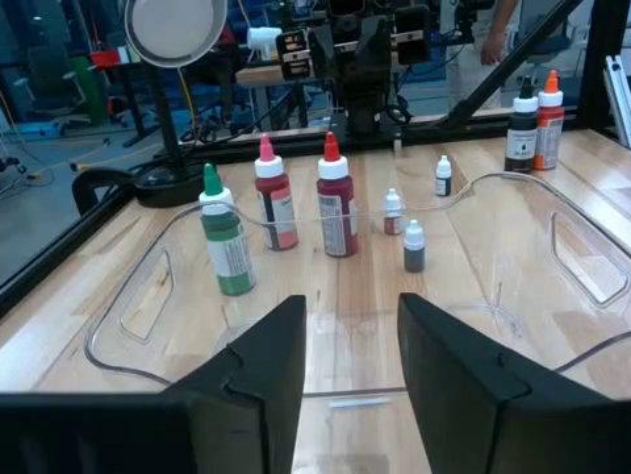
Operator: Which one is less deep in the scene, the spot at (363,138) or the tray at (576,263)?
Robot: tray at (576,263)
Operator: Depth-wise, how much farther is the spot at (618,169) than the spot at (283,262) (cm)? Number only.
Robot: 10.0
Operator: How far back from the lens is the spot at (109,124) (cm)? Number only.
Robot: 405.7
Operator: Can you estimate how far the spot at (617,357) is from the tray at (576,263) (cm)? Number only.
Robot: 11.4
